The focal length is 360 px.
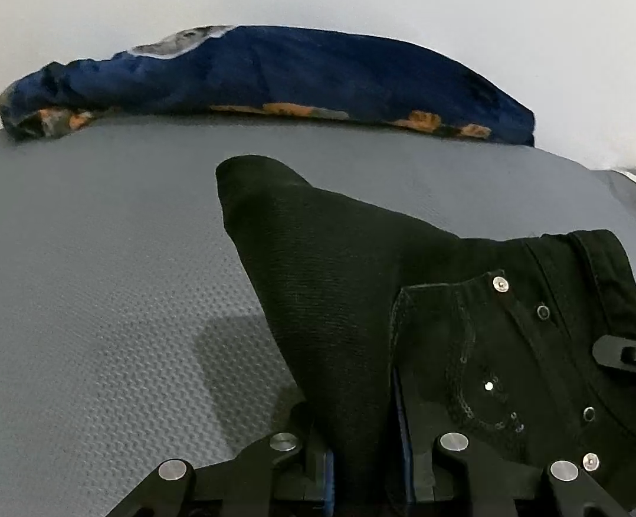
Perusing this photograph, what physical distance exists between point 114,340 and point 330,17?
472mm

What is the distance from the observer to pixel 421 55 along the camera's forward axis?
0.433m

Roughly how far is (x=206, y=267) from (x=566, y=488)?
24.6cm

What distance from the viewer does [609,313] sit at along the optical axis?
0.528 ft

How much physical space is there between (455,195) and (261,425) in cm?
32.1

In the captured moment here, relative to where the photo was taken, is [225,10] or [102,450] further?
[225,10]

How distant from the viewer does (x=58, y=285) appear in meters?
0.219

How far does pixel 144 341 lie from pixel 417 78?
438mm

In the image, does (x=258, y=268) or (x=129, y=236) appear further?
(x=129, y=236)

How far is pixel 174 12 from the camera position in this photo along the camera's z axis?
0.384m

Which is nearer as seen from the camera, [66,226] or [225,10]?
[66,226]

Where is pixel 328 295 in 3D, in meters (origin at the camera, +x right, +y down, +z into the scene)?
(0.003, 0.010, 0.096)

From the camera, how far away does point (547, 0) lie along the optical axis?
40.3cm

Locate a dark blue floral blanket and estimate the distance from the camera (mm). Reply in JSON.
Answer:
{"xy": [271, 78], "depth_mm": 385}

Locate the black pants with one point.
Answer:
[377,290]

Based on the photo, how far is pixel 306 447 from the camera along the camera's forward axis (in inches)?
3.12

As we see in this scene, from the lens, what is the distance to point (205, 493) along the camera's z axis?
6.5 centimetres

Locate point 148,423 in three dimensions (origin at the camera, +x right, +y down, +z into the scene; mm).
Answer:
(-96, 88, 170)

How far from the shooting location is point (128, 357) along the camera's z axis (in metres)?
0.195
